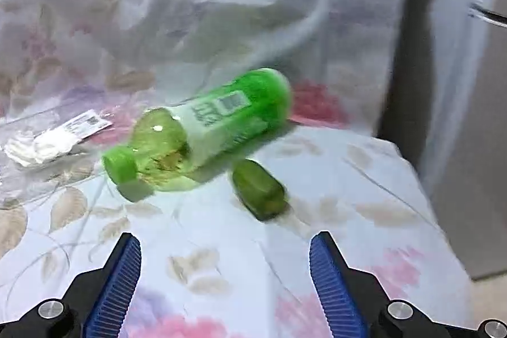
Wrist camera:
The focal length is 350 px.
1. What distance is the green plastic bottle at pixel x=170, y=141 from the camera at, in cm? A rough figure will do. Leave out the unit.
30
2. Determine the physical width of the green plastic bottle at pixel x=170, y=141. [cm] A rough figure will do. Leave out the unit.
6
